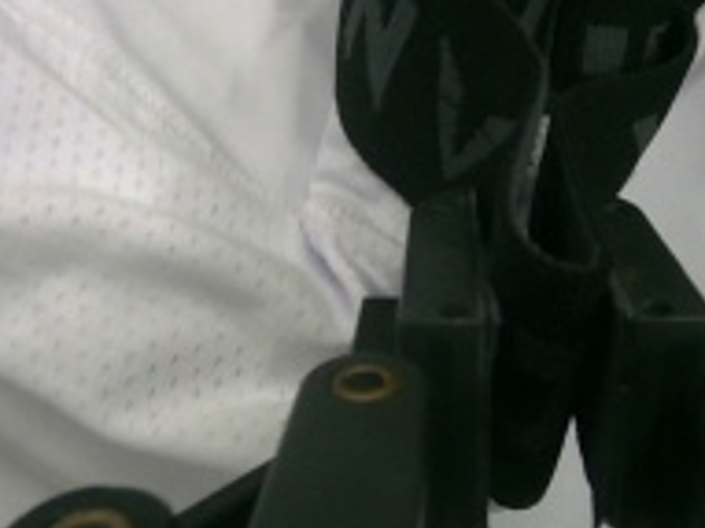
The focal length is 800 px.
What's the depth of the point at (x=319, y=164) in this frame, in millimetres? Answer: Around 153 mm.
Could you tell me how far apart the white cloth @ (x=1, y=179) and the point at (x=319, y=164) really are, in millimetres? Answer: Around 53 mm.
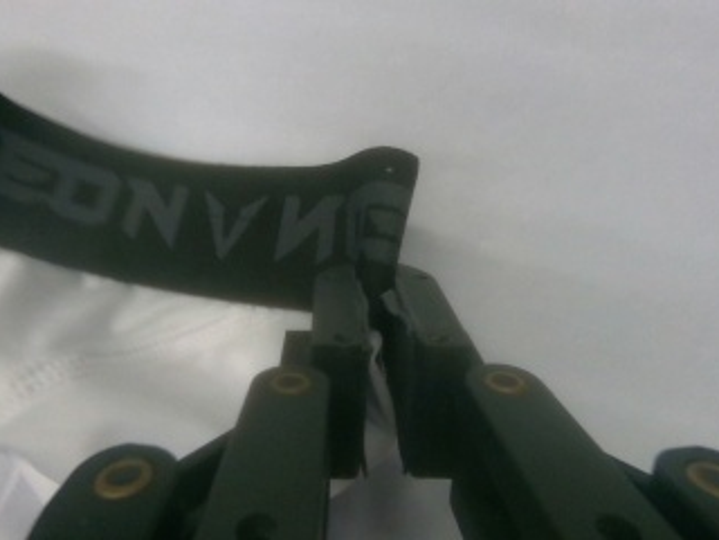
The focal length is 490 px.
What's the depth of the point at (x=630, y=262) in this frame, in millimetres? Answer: Around 121 mm.
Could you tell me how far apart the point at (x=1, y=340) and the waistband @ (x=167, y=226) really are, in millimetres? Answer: Around 46 mm.
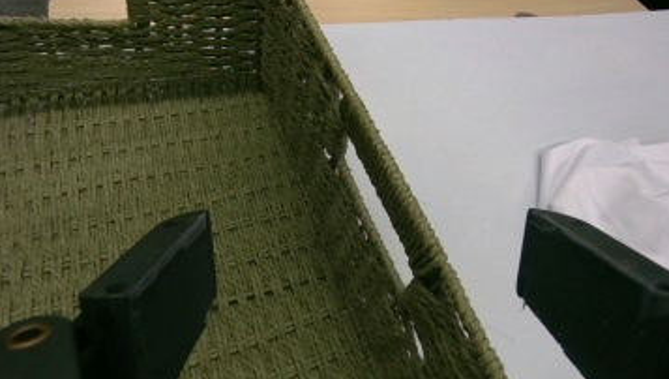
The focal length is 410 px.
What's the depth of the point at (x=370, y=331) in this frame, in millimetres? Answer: Around 224 mm.
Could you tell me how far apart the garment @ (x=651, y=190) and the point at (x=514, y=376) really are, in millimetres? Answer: Around 174 mm.
